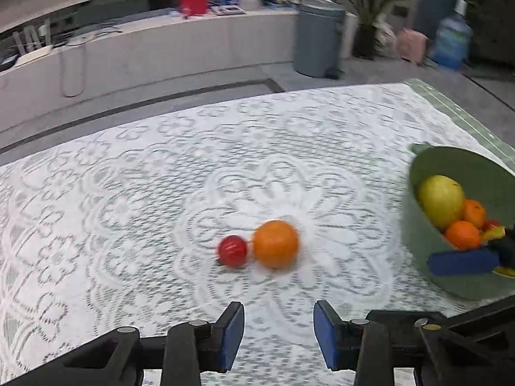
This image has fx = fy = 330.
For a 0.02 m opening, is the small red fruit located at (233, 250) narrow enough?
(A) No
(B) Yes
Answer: (A)
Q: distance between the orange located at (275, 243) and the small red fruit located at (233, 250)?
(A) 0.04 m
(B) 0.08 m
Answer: (A)
